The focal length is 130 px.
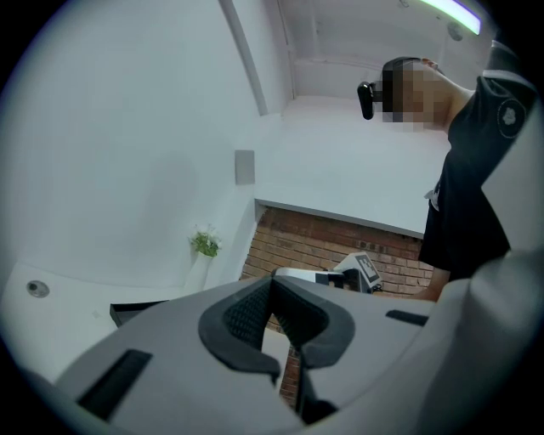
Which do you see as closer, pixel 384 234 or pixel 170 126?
pixel 170 126

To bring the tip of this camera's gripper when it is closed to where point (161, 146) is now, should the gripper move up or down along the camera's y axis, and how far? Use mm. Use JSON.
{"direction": "up", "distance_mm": 310}

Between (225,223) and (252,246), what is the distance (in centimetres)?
25.2

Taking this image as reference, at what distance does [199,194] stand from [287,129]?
96.9cm

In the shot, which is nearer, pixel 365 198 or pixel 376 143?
pixel 365 198

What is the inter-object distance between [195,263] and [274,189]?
0.614 metres

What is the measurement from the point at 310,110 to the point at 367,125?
1.978ft

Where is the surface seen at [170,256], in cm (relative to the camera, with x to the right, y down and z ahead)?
(-45.7, 18.0, 47.8)

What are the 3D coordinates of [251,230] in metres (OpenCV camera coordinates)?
(-0.140, 0.098, 0.866)

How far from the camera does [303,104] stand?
1.203 meters

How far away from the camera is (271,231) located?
86.7 centimetres

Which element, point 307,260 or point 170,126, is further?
point 307,260

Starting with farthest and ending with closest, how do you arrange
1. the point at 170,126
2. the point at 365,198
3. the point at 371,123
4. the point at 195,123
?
the point at 371,123 > the point at 365,198 > the point at 195,123 > the point at 170,126

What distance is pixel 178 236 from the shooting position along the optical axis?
0.512m

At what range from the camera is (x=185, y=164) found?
472 millimetres

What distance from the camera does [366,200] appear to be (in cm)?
65.6

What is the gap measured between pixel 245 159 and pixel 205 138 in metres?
0.270

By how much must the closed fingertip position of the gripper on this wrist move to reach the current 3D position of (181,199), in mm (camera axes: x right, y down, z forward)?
(-404, -129, 384)

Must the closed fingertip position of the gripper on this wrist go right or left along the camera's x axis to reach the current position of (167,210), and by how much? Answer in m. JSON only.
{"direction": "left", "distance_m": 0.433}

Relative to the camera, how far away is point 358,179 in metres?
0.716

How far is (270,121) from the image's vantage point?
82.6 centimetres

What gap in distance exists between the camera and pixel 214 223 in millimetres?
721

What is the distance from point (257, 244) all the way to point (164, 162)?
0.688m

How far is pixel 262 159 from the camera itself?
0.800 meters

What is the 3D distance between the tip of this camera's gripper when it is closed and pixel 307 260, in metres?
0.701

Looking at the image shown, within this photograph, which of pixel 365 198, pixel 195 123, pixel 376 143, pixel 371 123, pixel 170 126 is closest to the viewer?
pixel 170 126

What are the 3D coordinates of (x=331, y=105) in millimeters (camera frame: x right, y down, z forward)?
(684, -1259, 1106)
